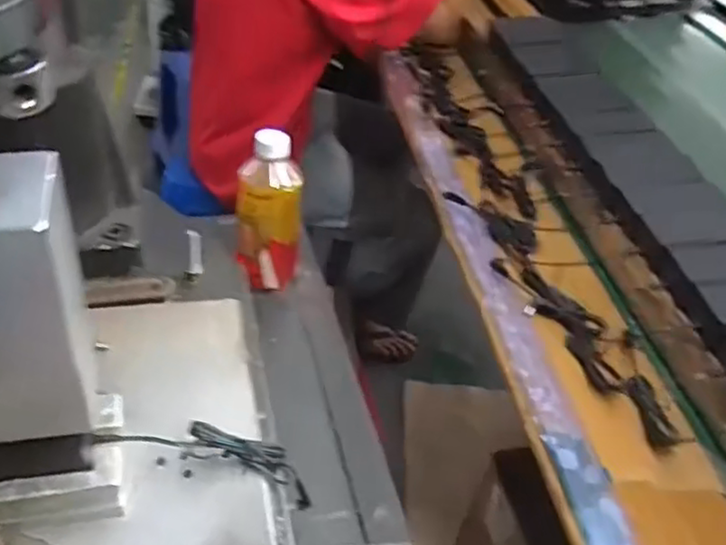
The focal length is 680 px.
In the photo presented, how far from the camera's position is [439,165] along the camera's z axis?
0.853m

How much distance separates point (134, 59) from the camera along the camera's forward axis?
222.0 centimetres

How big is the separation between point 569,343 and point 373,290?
0.884 m

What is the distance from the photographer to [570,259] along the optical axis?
2.453 feet

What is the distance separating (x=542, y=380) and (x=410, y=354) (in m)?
0.944

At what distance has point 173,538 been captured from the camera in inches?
18.18

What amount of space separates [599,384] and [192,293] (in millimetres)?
381

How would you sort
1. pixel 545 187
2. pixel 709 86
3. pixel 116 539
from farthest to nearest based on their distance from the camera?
1. pixel 709 86
2. pixel 545 187
3. pixel 116 539

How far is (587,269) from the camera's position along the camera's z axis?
731 mm

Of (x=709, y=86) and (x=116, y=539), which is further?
(x=709, y=86)

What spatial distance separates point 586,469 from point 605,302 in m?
0.197

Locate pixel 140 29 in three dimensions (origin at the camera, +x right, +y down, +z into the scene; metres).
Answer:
(-0.752, -0.822, 2.247)

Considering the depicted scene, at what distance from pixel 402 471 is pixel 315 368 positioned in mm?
815

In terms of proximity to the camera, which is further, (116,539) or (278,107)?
(278,107)

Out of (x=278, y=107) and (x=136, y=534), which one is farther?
(x=278, y=107)

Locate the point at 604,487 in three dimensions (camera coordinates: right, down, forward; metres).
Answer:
(0.183, 0.165, 0.545)

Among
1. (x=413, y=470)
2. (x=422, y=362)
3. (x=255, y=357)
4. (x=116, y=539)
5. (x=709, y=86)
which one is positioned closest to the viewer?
(x=116, y=539)

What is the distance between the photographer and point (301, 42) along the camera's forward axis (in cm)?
103.4

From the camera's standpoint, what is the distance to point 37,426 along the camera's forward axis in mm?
401

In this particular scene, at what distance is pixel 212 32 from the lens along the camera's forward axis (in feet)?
3.486

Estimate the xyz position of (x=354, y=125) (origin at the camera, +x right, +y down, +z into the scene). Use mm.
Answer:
(-20, -306, 1428)

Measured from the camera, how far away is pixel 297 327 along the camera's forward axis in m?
0.739

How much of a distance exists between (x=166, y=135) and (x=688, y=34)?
1.229 meters
